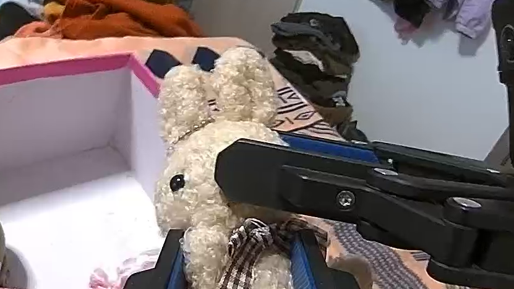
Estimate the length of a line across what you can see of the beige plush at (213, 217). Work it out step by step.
Real span ≈ 3.5 cm
Edges: (159, 223), (273, 211)
Span in pixels = √((273 − 159)² + (223 − 211)²) = 115 px
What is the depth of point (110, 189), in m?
0.310
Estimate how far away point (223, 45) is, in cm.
60.7
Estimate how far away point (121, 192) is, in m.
0.313
